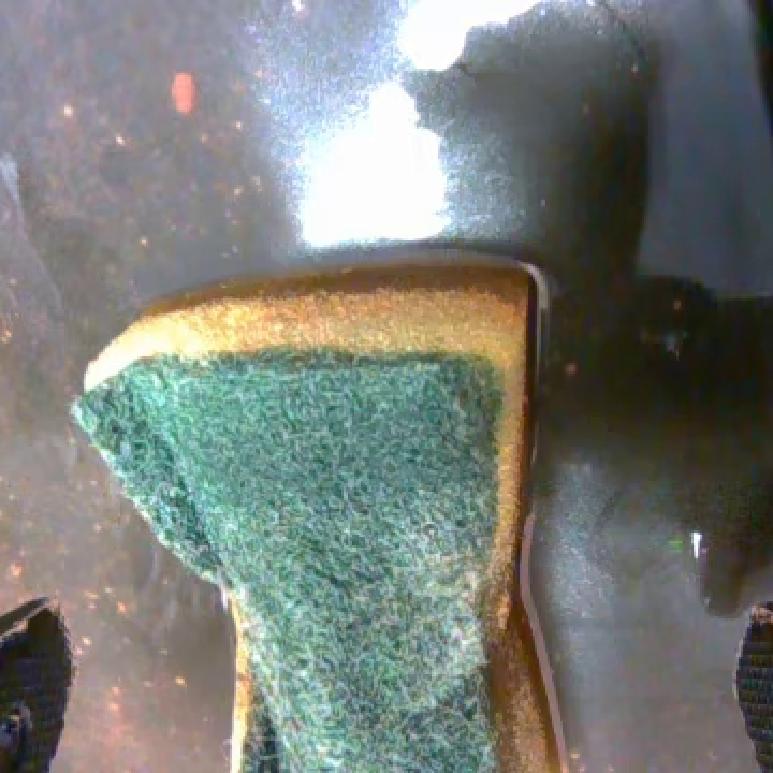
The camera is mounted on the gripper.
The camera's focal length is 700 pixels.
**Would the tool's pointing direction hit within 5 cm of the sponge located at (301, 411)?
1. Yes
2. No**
1. Yes

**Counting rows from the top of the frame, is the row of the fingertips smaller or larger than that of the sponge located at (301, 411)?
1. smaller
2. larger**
2. larger

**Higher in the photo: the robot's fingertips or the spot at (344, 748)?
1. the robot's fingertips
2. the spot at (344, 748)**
1. the robot's fingertips

